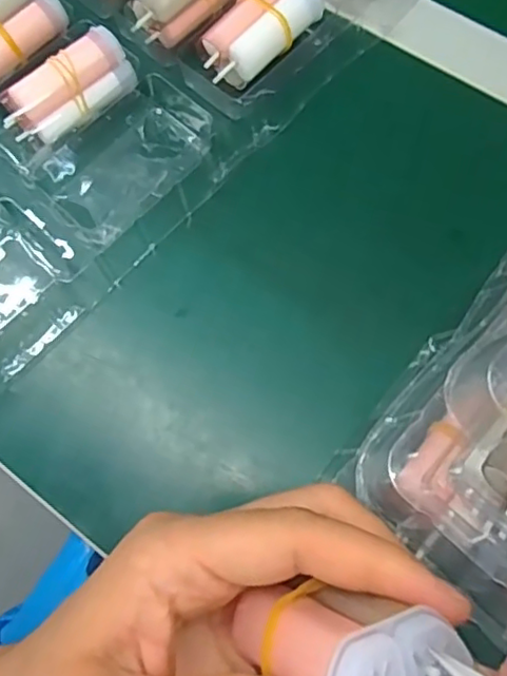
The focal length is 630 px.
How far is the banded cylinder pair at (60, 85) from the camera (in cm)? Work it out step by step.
Edge pixels: (5, 127), (121, 46)
Physical size ≈ 7.2 cm
Apparent size = √((121 - 5)² + (127 - 46)²) = 141 px
Depth = focal length × physical size / apparent size = 630 × 7.2 / 141 = 32.2 cm
